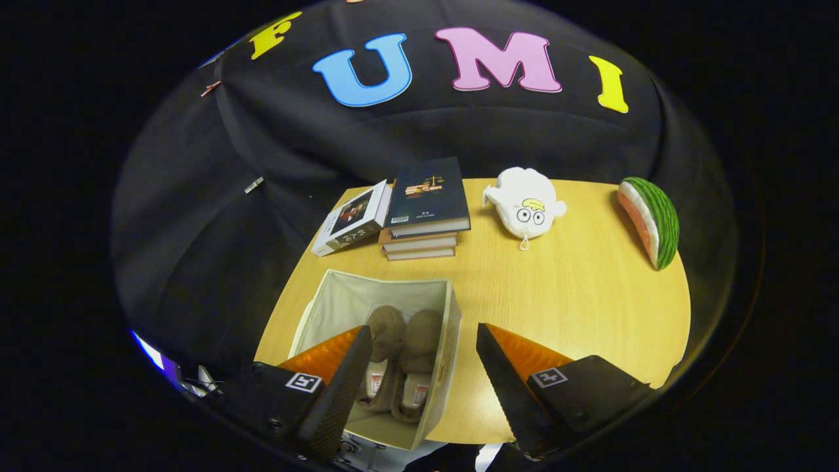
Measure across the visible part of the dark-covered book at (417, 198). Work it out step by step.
True size ≈ 16.7 cm
Endpoints: (390, 202), (464, 192)
Size in pixels = √((464 − 390)² + (202 − 192)²) = 75 px
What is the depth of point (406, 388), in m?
0.293
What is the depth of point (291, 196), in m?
0.884
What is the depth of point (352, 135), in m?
0.649
